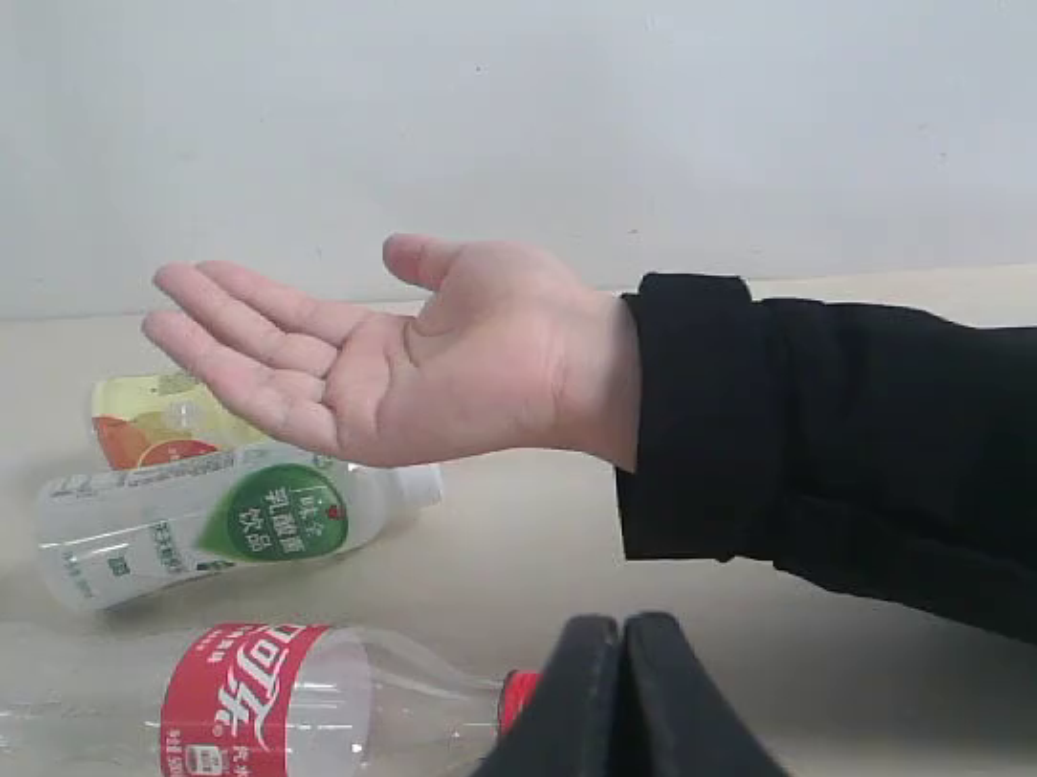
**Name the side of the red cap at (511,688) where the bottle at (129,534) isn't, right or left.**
right

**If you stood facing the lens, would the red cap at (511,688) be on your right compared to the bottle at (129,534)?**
no

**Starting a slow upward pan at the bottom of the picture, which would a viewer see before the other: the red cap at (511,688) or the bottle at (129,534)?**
the red cap

